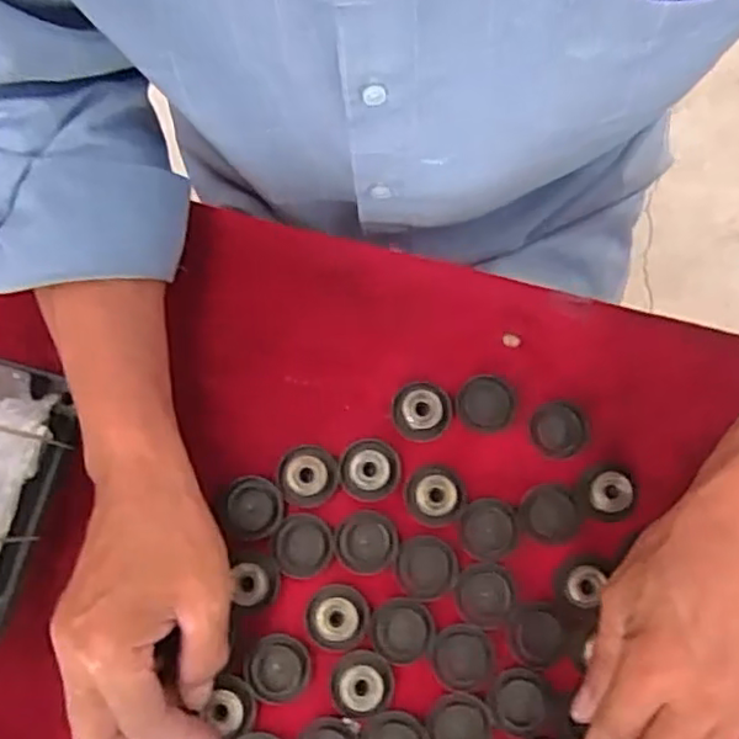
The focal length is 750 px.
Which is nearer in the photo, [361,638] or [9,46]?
[9,46]

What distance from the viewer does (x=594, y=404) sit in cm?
42.5

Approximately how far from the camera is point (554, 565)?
40.9cm

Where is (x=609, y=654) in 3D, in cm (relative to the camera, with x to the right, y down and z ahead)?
(11.6, 13.8, 36.5)

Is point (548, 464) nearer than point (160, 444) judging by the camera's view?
No

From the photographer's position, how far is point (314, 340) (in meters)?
0.428

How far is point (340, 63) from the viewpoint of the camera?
32.9 cm

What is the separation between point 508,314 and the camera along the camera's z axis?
1.431 feet

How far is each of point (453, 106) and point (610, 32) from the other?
0.285ft

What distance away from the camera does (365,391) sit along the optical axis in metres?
0.421

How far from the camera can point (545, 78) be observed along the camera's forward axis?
30.9cm

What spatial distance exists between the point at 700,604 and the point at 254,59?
313 mm

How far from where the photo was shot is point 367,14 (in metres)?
0.300

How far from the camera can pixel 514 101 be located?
1.074 ft

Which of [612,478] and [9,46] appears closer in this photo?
[9,46]

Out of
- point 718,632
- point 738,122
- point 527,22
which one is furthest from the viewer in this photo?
point 738,122

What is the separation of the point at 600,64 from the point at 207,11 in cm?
16.0

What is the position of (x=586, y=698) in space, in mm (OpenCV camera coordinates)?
(105, 160, 365)

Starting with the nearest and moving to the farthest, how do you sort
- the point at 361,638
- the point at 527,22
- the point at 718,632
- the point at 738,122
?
the point at 527,22
the point at 718,632
the point at 361,638
the point at 738,122

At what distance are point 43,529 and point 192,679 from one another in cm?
11.9

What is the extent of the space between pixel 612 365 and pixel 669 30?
209 millimetres

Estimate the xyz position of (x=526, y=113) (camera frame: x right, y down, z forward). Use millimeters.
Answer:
(69, -112, 331)

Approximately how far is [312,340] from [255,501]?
95 mm
